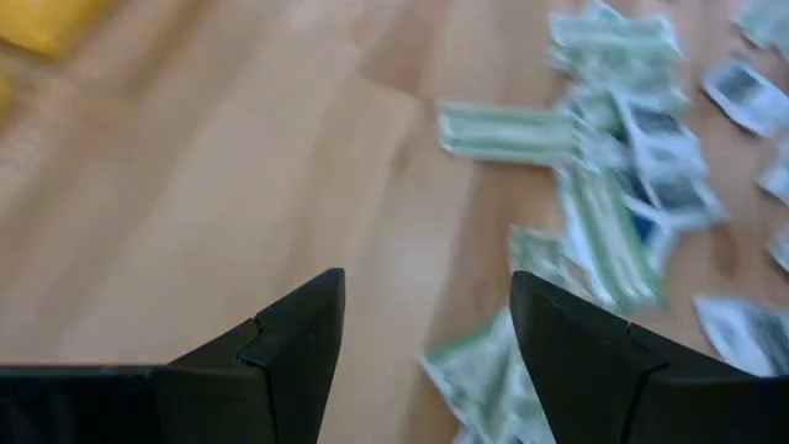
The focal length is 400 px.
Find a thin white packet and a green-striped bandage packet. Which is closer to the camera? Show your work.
Thin white packet: at (755, 104), depth: about 27.3 cm
Green-striped bandage packet: at (486, 133), depth: about 22.9 cm
Compare the depths: 22.9 < 27.3
Closer to the camera: green-striped bandage packet
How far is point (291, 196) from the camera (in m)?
0.20
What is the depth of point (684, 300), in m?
0.21
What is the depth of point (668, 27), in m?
0.29
